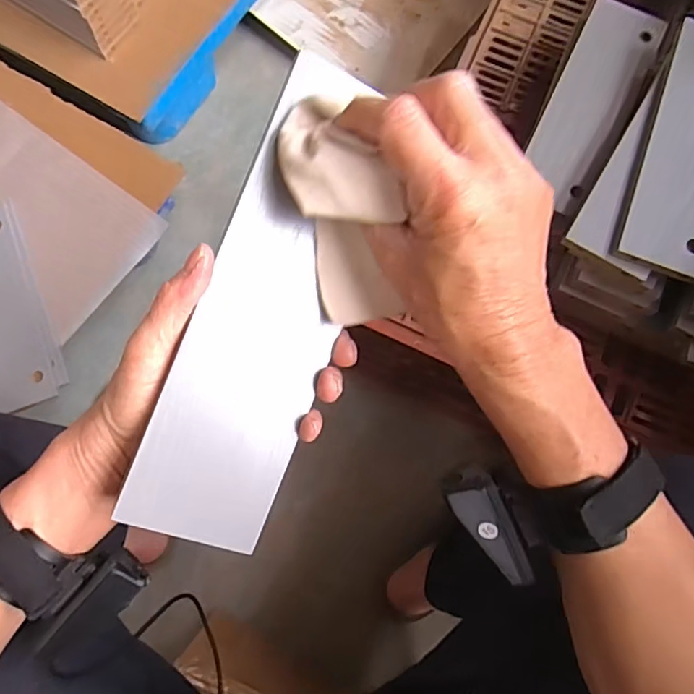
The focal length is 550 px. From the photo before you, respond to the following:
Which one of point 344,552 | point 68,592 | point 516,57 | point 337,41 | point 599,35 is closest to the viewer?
point 68,592

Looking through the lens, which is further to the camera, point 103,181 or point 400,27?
point 400,27

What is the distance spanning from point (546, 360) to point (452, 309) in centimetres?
5.4

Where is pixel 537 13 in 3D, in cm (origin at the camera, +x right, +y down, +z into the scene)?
(23.2, -40.8, 70.4)

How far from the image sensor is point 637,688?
271 millimetres

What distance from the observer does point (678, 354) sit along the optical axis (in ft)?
1.79

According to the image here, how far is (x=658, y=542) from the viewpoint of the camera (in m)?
0.27

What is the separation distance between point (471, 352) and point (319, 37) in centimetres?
81.2

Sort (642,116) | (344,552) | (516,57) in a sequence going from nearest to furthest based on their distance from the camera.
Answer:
(642,116)
(516,57)
(344,552)

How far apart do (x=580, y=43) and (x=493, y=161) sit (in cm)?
47.2

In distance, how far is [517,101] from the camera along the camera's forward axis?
26.83 inches

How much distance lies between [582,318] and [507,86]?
29.7cm

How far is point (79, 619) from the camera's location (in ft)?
1.08

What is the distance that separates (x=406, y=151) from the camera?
0.24m

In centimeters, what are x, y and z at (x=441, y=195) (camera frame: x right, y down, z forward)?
(4.0, -6.5, 24.1)

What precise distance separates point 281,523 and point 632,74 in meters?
0.68

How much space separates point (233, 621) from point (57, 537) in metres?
0.45

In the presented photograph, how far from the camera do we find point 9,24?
770 mm

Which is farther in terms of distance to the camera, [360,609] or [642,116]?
[360,609]

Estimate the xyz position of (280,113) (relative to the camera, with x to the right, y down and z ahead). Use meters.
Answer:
(-0.035, -0.122, 0.292)

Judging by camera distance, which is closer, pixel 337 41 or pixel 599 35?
pixel 599 35

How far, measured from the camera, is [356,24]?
0.93 m

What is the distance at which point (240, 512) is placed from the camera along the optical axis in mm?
312
